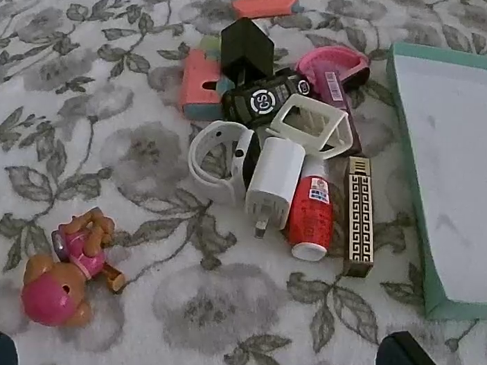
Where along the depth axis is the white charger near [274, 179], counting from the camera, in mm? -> 247 millimetres
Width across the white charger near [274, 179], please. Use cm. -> 2.7 centimetres
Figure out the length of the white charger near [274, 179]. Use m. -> 0.062 metres
